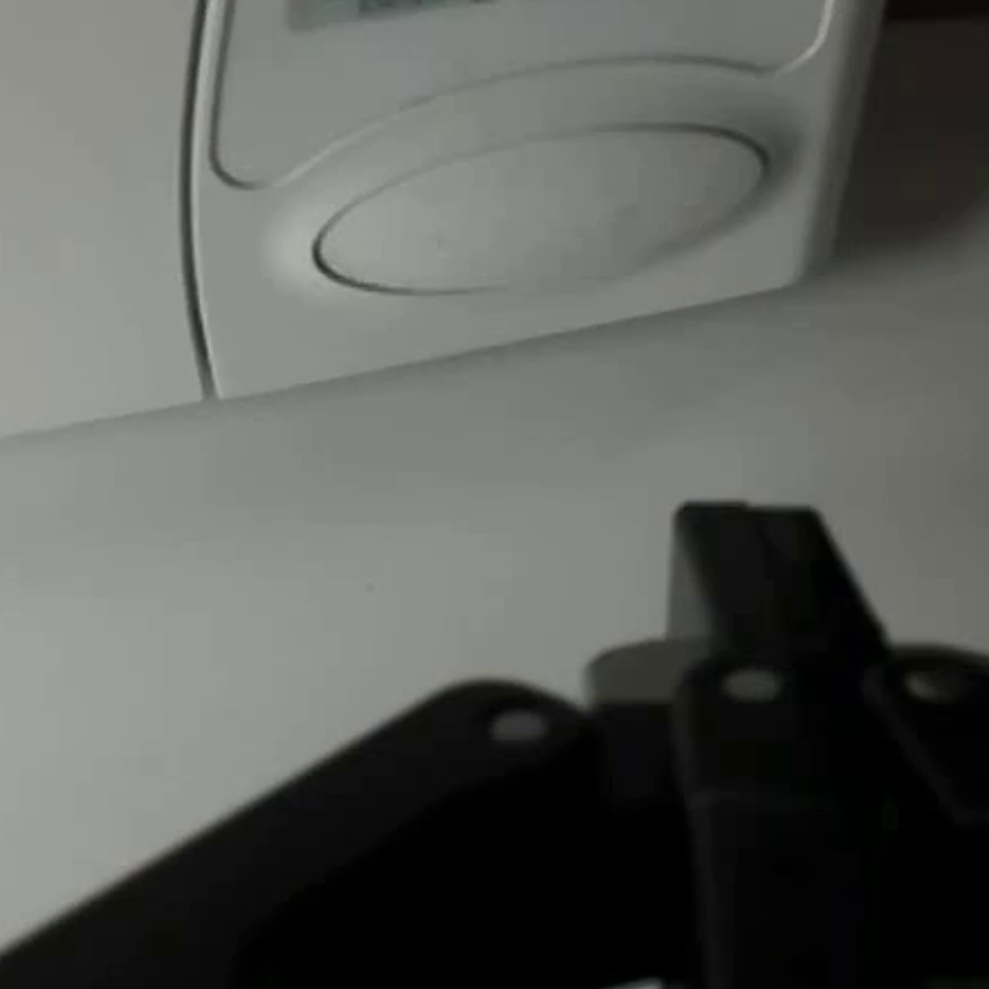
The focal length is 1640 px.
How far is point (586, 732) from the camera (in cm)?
12.4
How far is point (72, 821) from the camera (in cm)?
22.5
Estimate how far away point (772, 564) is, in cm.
15.2
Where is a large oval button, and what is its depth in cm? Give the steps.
Position in the image: (548, 214)
Edges: (317, 246), (759, 183)
Apparent size = sqrt((759 - 317)^2 + (246 - 183)^2) = 446 px
Actual size ≈ 6.3 cm
Distance = focal length * actual size / apparent size = 1640 * 6.3 / 446 = 23.2 cm
